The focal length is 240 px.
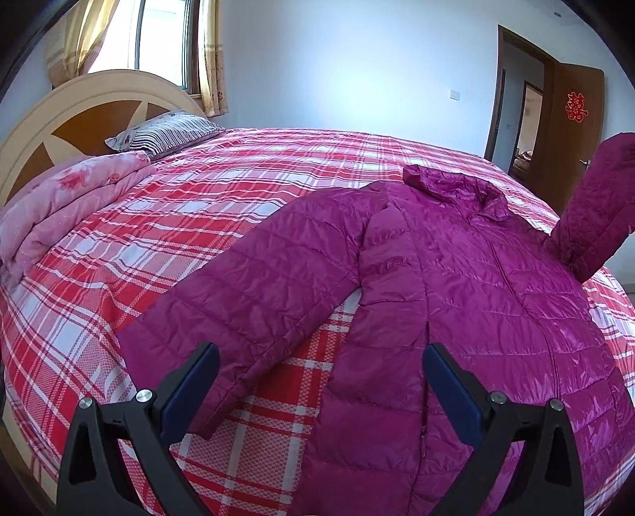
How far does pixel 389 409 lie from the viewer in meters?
0.139

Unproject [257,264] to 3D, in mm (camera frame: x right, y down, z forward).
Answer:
(-64, -9, 247)

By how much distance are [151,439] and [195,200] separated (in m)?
0.460

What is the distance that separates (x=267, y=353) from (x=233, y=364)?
0.028 metres

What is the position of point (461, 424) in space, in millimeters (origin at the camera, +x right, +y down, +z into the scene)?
(52, 55, 65)

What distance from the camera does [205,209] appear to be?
38.3 cm

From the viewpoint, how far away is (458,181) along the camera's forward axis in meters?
0.427

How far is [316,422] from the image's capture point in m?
0.136

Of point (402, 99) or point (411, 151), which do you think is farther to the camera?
point (402, 99)

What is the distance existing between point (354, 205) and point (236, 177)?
1.081ft

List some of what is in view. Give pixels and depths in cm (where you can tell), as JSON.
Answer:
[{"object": "folded pink quilt", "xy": [68, 210]}, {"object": "raised sleeve", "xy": [595, 206]}, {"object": "red plaid bed", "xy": [199, 222], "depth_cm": 34.5}, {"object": "striped pillow", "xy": [163, 133], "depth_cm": 77.2}, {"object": "headboard", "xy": [36, 131]}, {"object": "magenta quilted puffer jacket", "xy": [457, 286], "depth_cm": 20.9}]

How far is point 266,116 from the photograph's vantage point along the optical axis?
1.945 meters

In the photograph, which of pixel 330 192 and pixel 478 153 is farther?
pixel 478 153

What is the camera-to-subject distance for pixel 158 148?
2.428ft

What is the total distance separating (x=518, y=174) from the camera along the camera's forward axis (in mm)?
2862

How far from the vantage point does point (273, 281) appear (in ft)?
0.763

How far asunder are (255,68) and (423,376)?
2557 millimetres

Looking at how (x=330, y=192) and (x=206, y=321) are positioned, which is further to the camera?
(x=330, y=192)
